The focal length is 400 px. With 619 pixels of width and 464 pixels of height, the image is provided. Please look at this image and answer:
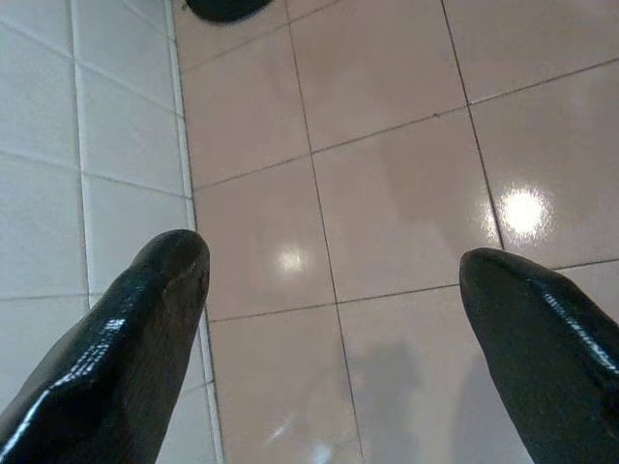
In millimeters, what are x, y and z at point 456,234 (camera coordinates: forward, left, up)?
(644, -234, -7)

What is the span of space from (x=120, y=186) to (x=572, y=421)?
715 millimetres

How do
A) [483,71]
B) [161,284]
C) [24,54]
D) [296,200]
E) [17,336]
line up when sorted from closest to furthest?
1. [161,284]
2. [17,336]
3. [24,54]
4. [483,71]
5. [296,200]

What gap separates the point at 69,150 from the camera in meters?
0.590

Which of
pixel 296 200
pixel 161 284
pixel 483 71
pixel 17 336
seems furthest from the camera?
pixel 296 200

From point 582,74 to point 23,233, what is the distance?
82.4 cm

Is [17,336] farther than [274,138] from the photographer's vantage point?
No

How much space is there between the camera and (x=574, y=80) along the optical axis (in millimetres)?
596

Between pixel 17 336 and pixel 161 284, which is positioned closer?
pixel 161 284

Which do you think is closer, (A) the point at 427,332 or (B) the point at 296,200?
(A) the point at 427,332

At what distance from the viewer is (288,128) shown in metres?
0.784

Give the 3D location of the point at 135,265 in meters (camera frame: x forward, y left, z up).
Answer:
(0.078, 0.035, -0.007)

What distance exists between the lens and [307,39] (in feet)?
2.591

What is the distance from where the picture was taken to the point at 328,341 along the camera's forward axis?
2.352 ft

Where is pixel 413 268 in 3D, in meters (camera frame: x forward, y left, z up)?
(0.665, -0.169, -0.064)

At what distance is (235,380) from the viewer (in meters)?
0.784

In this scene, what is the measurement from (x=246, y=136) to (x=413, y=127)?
0.342 metres

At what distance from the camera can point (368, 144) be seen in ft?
2.356

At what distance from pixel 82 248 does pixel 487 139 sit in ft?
2.136

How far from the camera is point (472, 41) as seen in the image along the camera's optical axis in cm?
66.0

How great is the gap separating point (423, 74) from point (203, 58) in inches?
19.36

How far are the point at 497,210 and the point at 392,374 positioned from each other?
322 mm

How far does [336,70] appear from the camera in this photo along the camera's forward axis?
0.760m
